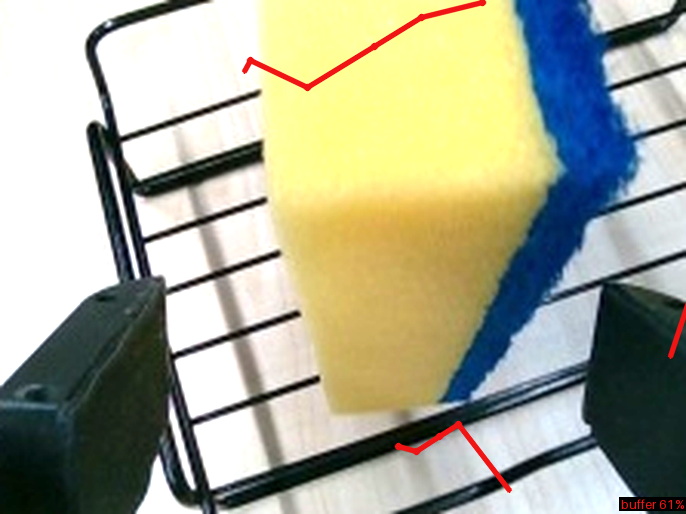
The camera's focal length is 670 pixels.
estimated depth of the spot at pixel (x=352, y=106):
65mm
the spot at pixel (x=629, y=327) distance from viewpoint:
93mm
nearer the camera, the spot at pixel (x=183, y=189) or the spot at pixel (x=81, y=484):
the spot at pixel (x=81, y=484)
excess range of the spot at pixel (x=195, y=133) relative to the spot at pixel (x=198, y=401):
39mm
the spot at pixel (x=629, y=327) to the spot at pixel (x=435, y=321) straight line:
26mm
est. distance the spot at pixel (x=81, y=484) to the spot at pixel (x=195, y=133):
183mm
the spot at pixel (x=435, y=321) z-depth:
95mm
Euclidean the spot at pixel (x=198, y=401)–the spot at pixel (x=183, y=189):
73mm
